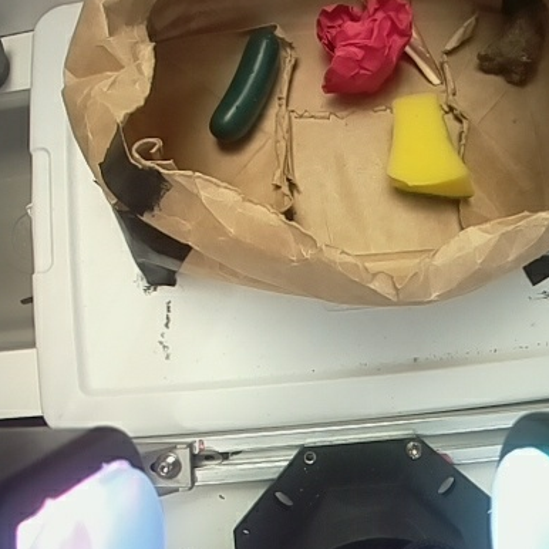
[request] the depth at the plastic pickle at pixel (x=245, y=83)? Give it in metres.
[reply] 0.278 metres or so.
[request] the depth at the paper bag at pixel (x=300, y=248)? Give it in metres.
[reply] 0.165 metres or so.
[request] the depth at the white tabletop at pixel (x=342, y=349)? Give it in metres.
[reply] 0.286 metres or so.
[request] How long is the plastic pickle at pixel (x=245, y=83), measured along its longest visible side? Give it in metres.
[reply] 0.074 metres.
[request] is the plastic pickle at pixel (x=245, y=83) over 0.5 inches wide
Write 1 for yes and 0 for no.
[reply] 1
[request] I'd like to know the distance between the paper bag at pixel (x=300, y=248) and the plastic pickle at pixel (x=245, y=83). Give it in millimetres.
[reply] Estimated: 161 millimetres.
